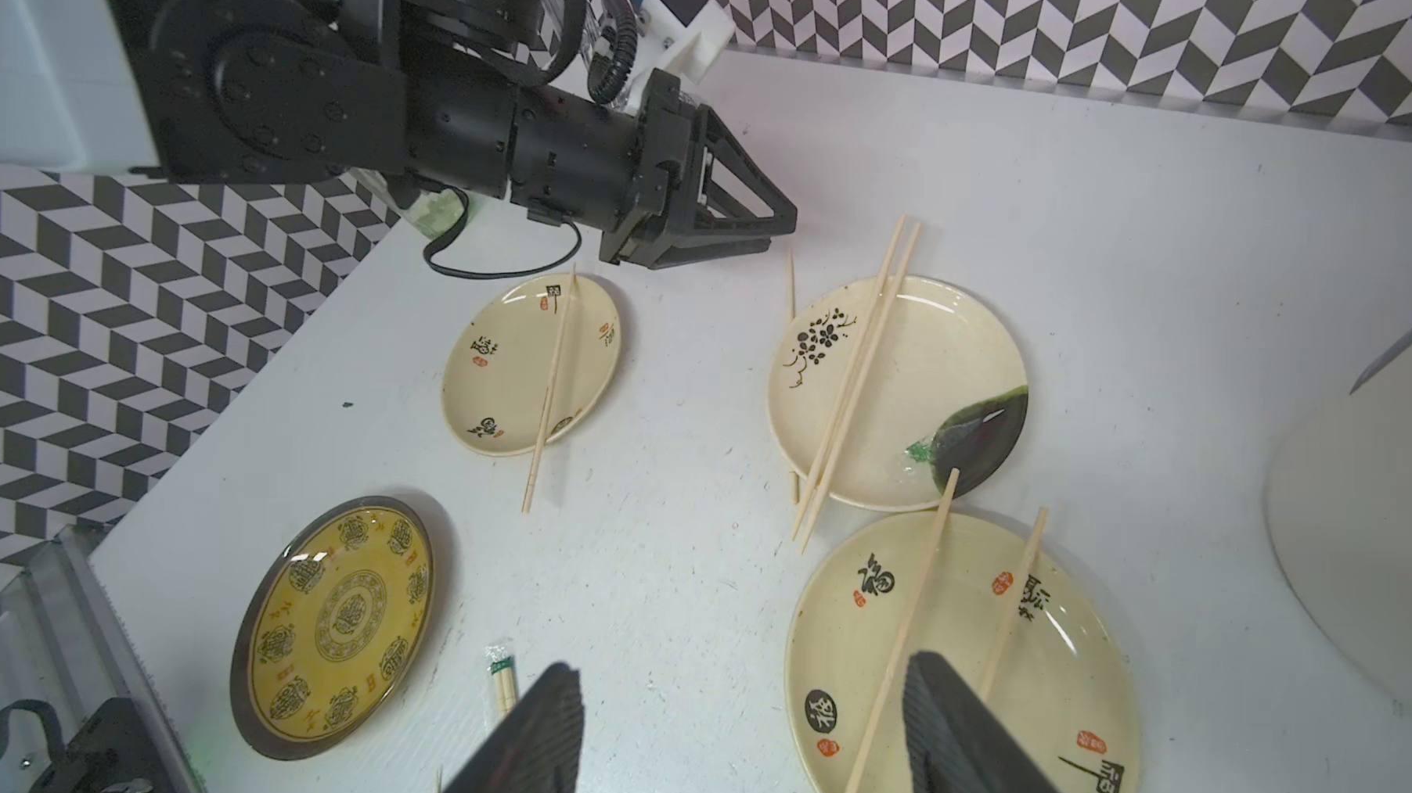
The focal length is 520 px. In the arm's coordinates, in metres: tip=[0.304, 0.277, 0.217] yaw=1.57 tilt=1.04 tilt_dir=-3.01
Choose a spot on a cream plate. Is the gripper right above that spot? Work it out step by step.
Cream plate: pixel (960, 612)
Where the gripper would land: (798, 722)
Gap right in the image ≈ 0.085 m
Gap up in the image ≈ 0.045 m
Image right, in the arm's axes = (cos(yaw), sin(yaw)) = (cos(1.57), sin(1.57)) = (0.001, 1.000)
Image up, in the arm's axes = (-sin(yaw), cos(yaw)) = (-1.000, 0.001)
Move = gap right × image right + gap up × image up = 0.085 × (0.001, 1.000) + 0.045 × (-1.000, 0.001) = (-0.045, 0.085) m
Target = tip + move = (0.304, 0.277) + (-0.045, 0.085) = (0.259, 0.362) m
Distance to move = √((-0.045)² + 0.085²) = 0.096 m
Lined up (within 0.02 m)? 0.096 ≥ 0.02, so no
